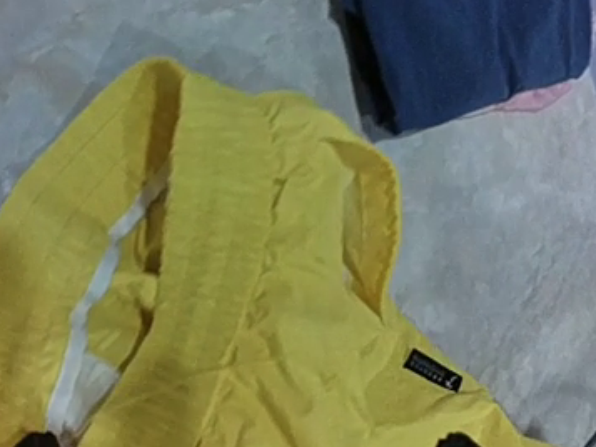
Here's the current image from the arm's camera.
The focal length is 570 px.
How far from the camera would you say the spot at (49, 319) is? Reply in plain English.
The estimated depth of the spot at (49, 319) from the camera is 24.5 cm.

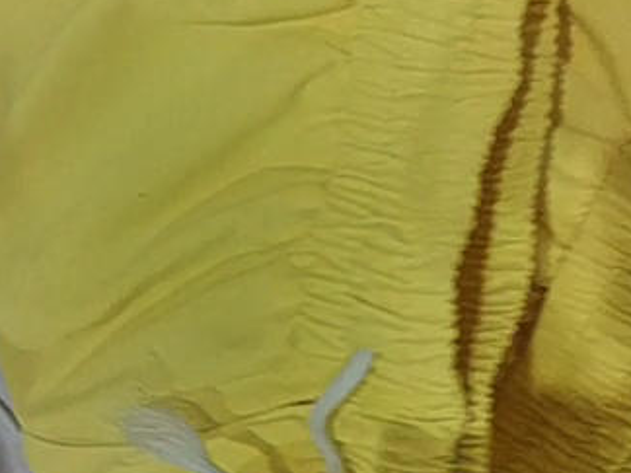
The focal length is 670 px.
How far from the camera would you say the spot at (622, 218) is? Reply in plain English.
The estimated depth of the spot at (622, 218) from the camera is 16.5 cm.

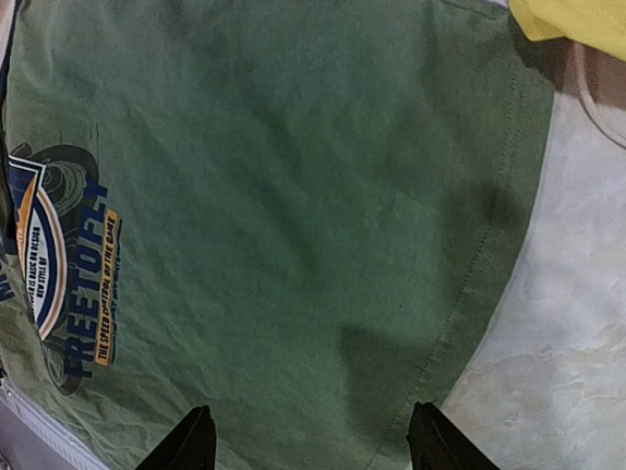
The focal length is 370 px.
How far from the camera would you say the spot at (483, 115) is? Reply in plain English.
The estimated depth of the spot at (483, 115) from the camera is 16.1 cm.

